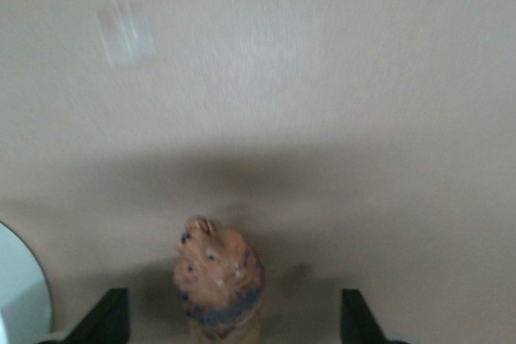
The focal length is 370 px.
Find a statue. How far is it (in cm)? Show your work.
Position in the image: (220, 297)
Edge pixels: (182, 300), (263, 300)
Size in the image = 263 - 182 = 81 px
Actual size ≈ 2.9 cm
Depth = focal length × actual size / size in the image = 370 × 2.9 / 81 = 13.2 cm
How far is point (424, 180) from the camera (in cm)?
19.4
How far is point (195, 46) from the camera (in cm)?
18.0
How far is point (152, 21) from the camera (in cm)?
17.7
